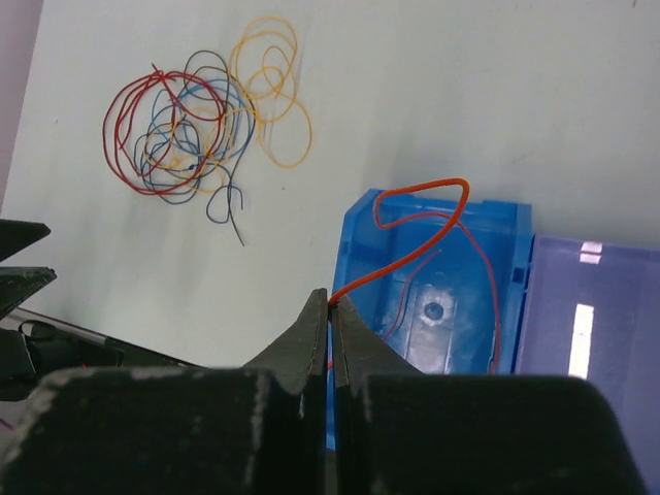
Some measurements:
At what distance from the camera does point <305, 461> appear? No need to be exact.

Roughly 0.06 metres.

Estimate the distance between the camera and point <185, 195>. No need to be exact.

Roughly 0.57 metres.

Is point <171, 140> nearer to the camera than point <350, 255>, or the other way round?

Point <350, 255>.

Point <429, 161> is how far from the camera? No need to be exact.

Roughly 0.45 metres.

